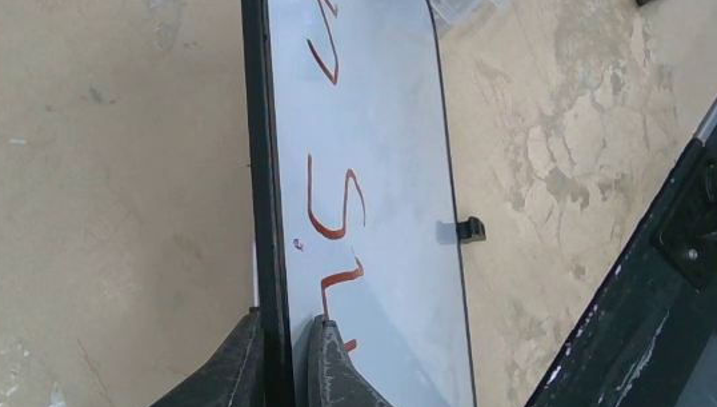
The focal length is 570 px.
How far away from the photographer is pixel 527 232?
0.47m

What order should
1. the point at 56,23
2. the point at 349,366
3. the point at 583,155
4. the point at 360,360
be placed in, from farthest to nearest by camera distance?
the point at 583,155 > the point at 56,23 > the point at 360,360 > the point at 349,366

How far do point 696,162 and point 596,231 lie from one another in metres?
0.14

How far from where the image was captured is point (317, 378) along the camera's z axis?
0.330 ft

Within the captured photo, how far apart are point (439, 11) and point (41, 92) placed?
286 mm

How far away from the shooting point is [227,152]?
14.72 inches

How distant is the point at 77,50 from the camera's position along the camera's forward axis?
347mm

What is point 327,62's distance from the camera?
0.616ft

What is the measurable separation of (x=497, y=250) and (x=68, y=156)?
0.31 m

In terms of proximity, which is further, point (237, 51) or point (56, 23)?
point (237, 51)

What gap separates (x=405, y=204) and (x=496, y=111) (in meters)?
0.24

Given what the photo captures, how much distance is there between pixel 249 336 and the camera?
4.71 inches

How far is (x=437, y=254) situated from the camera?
1.068 ft

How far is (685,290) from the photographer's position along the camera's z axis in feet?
1.72

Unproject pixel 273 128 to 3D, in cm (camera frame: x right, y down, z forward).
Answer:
(-2.1, -1.8, 13.9)

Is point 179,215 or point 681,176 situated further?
point 681,176

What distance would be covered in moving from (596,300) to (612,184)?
0.349 feet

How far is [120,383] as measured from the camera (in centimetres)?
31.8

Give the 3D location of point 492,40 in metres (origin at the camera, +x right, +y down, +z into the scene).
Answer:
(0.111, -0.135, 0.492)

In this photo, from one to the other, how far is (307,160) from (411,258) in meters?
0.12

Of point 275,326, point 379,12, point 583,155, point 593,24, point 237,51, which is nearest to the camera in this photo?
point 275,326

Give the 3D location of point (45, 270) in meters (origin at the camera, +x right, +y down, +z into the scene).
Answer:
(-0.179, 0.038, 0.314)

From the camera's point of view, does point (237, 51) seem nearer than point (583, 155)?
Yes
